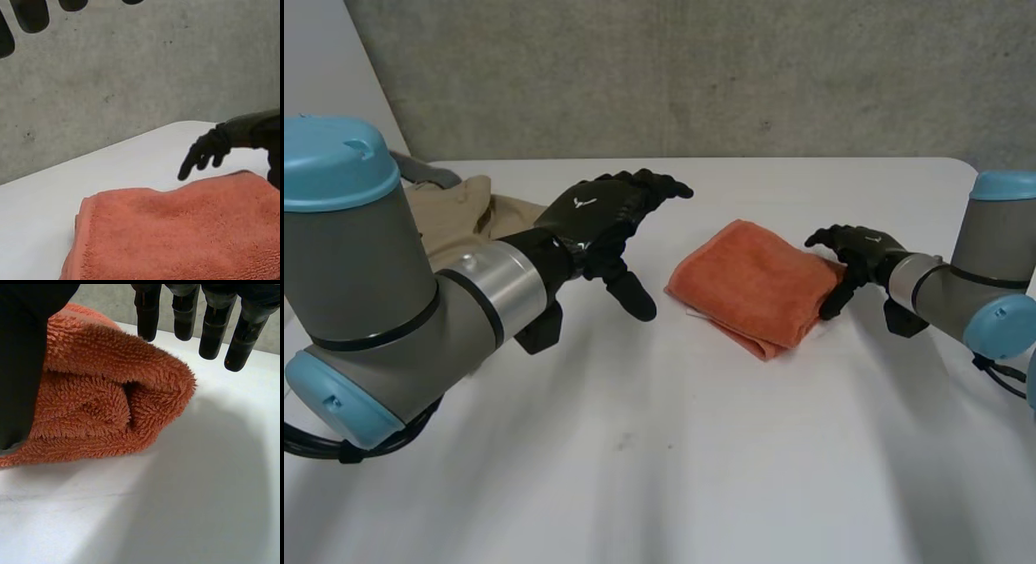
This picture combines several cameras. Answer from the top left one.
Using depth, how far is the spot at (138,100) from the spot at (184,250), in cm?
Approx. 62.7 centimetres.
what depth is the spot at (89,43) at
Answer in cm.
Approx. 78.8 centimetres.
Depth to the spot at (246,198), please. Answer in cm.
Approx. 35.1 centimetres.
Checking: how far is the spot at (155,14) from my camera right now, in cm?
Approx. 90.6 centimetres.
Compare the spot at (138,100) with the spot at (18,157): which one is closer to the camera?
The spot at (18,157).
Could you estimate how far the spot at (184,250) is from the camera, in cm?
Approx. 30.4 centimetres.
